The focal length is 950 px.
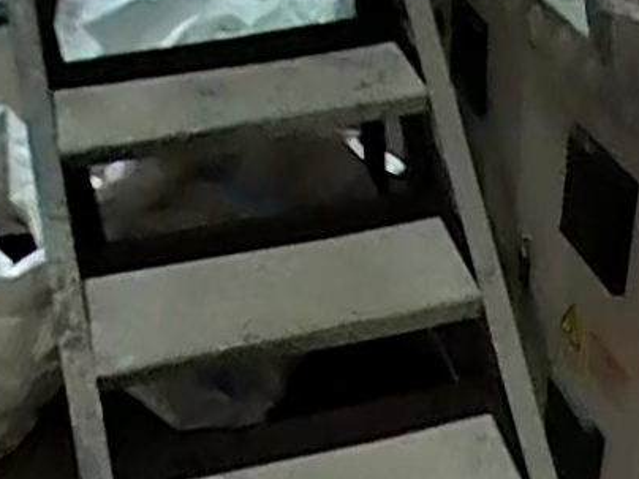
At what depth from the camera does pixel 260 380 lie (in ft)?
5.250

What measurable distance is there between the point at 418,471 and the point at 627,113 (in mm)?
634

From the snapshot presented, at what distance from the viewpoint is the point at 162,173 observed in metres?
1.659

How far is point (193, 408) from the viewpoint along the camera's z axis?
1.596 m

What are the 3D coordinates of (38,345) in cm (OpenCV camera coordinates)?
(-43.3, 16.4, 148.6)

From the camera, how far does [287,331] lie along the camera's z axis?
52.15 inches

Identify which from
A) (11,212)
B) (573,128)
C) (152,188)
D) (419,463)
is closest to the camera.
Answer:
(573,128)

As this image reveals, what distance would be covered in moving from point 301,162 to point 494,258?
356 mm

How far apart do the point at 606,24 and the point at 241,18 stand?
106.9cm

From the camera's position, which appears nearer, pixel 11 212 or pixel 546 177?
pixel 546 177

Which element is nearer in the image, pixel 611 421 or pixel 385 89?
pixel 611 421

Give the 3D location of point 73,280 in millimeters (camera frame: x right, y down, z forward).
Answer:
(-312, 52, 1220)

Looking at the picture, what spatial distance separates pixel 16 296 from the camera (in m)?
1.411

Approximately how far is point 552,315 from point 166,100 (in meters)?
0.631

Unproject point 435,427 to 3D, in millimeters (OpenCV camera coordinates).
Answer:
(171, 276, 1385)

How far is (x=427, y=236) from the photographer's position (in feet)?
4.715

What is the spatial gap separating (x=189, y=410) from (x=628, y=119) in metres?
0.951

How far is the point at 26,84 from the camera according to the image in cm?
133.7

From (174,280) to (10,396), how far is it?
16.28 inches

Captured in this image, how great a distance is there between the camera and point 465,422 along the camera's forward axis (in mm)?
1374

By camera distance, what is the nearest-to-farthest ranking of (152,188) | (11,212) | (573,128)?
1. (573,128)
2. (11,212)
3. (152,188)

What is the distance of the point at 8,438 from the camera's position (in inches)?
62.73

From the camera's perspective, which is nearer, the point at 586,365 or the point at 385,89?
the point at 586,365
